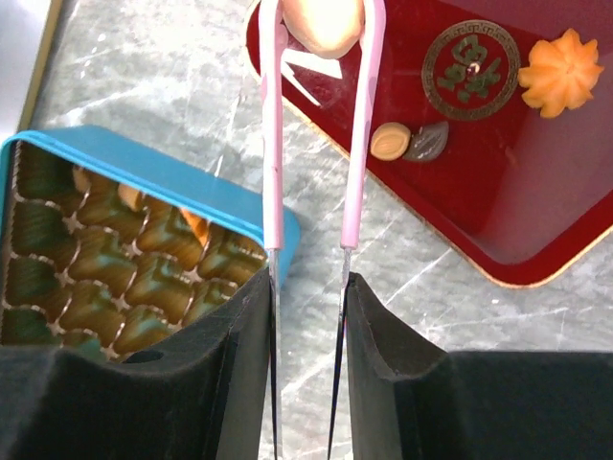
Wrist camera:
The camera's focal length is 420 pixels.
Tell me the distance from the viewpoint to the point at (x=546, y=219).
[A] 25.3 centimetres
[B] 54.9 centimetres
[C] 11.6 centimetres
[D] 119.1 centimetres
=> A
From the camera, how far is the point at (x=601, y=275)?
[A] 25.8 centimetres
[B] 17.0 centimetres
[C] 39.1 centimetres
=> A
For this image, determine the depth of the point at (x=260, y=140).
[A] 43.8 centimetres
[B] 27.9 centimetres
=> B
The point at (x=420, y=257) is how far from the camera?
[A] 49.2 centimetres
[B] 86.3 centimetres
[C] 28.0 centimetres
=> C
